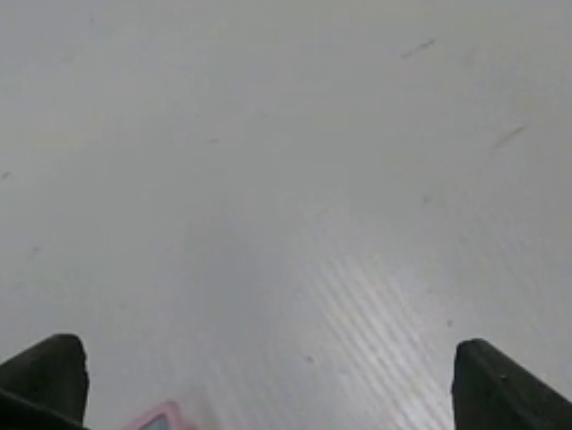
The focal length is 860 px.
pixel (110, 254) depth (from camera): 38.6 cm
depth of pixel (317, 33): 41.2 cm
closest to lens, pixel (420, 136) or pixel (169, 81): Pixel (420, 136)
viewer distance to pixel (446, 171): 35.6 cm
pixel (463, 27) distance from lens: 38.8 cm
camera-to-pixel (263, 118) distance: 39.7 cm
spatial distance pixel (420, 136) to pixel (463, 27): 6.0 cm
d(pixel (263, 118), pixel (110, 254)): 9.3 cm
